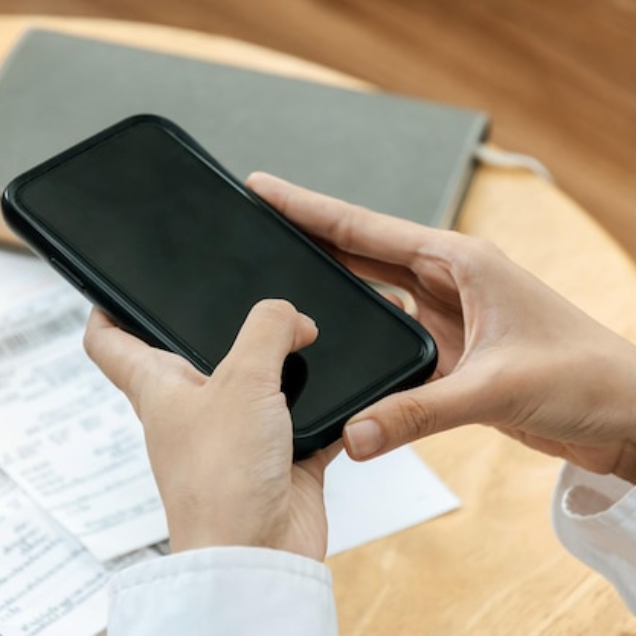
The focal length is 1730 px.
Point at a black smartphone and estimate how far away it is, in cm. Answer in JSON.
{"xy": [211, 267], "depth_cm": 55.1}
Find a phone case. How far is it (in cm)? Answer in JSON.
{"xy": [171, 340], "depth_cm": 53.1}
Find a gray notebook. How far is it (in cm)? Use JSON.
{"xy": [223, 121], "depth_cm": 67.5}
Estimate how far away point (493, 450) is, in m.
0.596
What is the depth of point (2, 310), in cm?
63.4
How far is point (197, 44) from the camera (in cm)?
73.5
